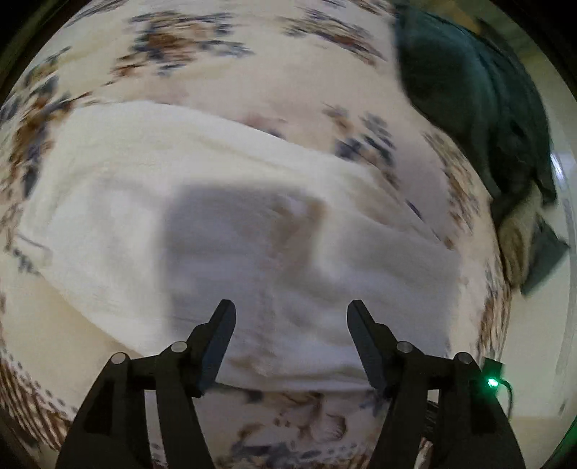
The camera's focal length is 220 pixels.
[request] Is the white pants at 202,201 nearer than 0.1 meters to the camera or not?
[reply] No.
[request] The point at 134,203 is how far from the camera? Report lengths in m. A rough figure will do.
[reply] 0.16 meters.
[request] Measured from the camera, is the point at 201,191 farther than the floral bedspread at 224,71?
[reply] No.
